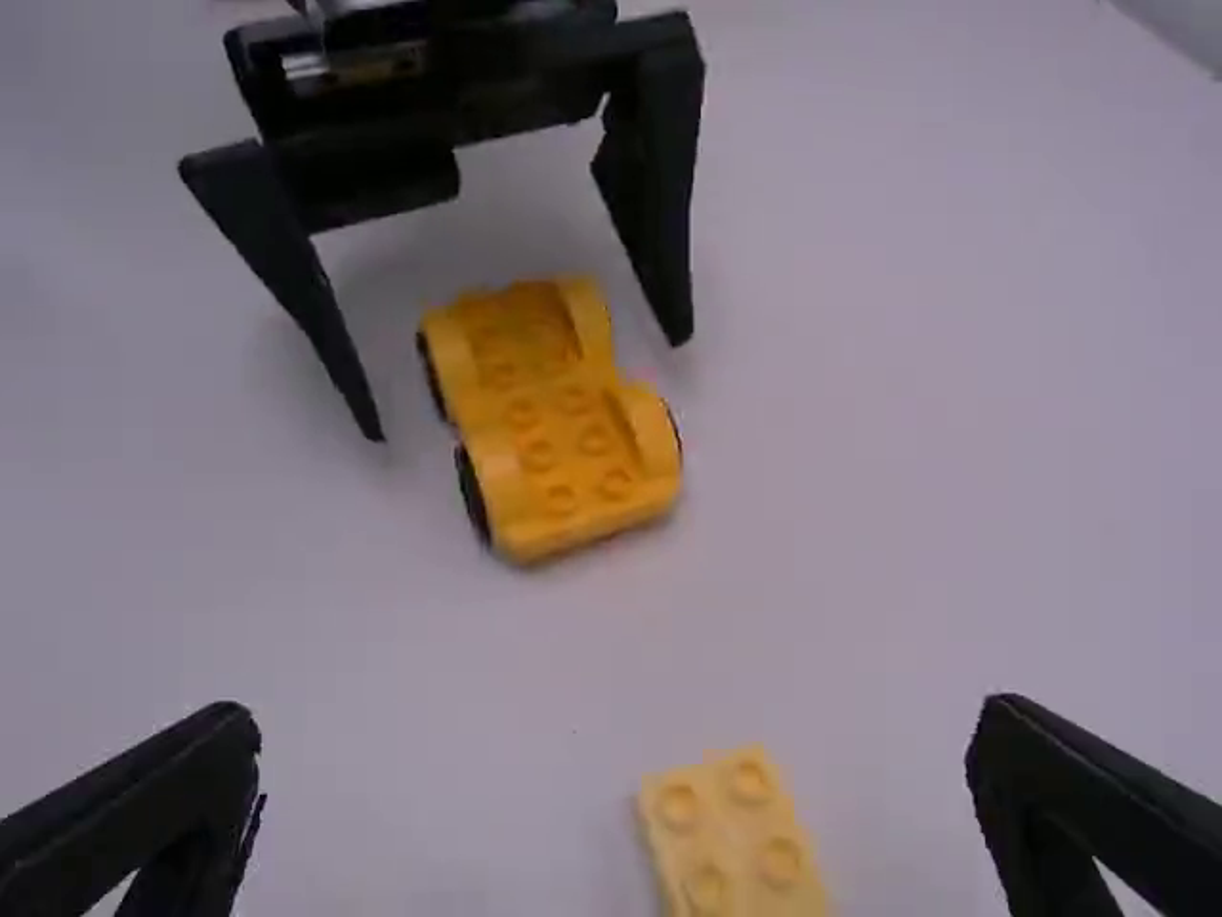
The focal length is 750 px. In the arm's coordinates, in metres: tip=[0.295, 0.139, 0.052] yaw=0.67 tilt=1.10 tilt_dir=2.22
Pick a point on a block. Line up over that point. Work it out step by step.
Block: at (732, 849)
Spot straight below the gripper: (598, 870)
Offset right in the picture ≈ 0.027 m
Offset up in the picture ≈ 0.002 m
Picture right, in the arm's axes = (cos(yaw), sin(yaw)) = (cos(0.67), sin(0.67)) = (0.784, 0.621)
Picture up, in the arm's axes = (-sin(yaw), cos(yaw)) = (-0.621, 0.784)
Move = offset right × picture right + offset up × picture up = 0.027 × (0.784, 0.621) + 0.002 × (-0.621, 0.784) = (0.020, 0.018) m
New position = tip + move = (0.295, 0.139) + (0.020, 0.018) = (0.315, 0.157) m
Distance to move = √(0.020² + 0.018²) = 0.027 m
Lined up to begin with (within 0.02 m)? 0.027 ≥ 0.02, so no
